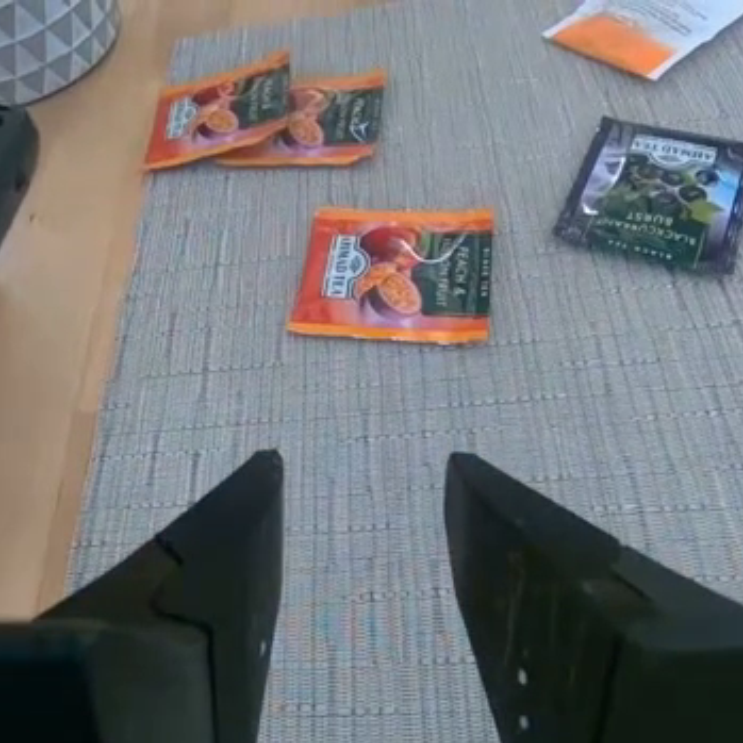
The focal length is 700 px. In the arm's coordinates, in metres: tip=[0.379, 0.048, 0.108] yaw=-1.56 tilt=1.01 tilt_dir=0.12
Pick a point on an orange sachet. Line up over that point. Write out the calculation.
Orange sachet: pixel (220, 113)
Spot straight below the gripper: (403, 679)
Offset right in the picture ~ -0.070 m
Offset up in the picture ~ 0.270 m
Picture right, in the arm's axes = (cos(yaw), sin(yaw)) = (cos(-1.56), sin(-1.56)) = (0.011, -1.000)
Picture up, in the arm's axes = (-sin(yaw), cos(yaw)) = (1.000, 0.011)
Move = offset right * picture right + offset up * picture up = -0.070 * (0.011, -1.000) + 0.270 * (1.000, 0.011) = (0.269, 0.073) m
Target = tip + move = (0.379, 0.048) + (0.269, 0.073) = (0.648, 0.121) m
Length of the move = sqrt(0.269**2 + 0.073**2) = 0.279 m
Lined up before the move (within 0.02 m)? 0.279 >= 0.02, so no
